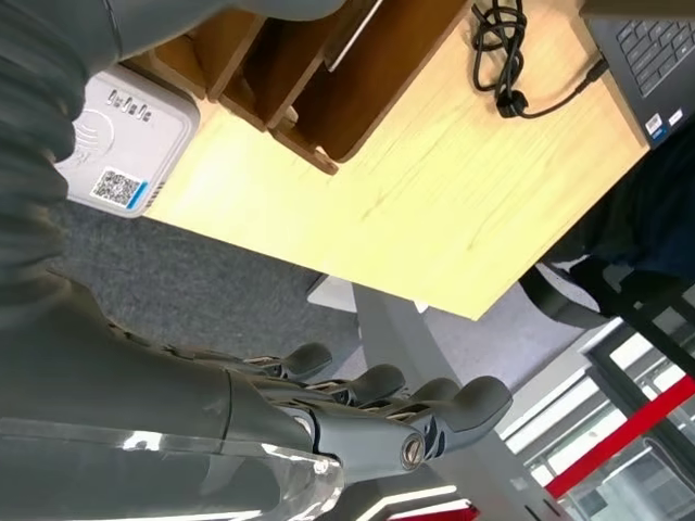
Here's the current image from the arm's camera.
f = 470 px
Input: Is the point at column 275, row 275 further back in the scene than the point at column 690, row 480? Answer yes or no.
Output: no
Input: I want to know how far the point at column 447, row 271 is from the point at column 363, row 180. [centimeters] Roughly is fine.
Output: around 19 cm
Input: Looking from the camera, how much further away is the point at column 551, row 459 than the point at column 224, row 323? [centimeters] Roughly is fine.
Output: around 188 cm
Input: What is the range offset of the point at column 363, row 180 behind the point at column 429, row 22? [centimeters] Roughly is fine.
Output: around 21 cm
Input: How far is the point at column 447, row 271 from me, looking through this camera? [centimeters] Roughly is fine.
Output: around 52 cm
